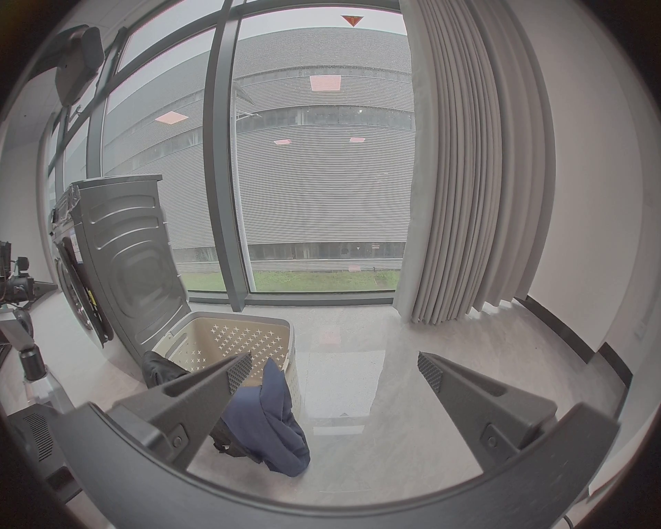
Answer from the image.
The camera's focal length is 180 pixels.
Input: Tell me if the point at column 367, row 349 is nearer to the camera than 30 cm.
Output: No
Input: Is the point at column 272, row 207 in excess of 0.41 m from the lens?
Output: Yes
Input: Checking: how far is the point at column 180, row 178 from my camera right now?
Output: About 83.9 cm
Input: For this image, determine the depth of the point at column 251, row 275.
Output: About 112.2 cm
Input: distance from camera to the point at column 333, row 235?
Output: About 102.8 cm
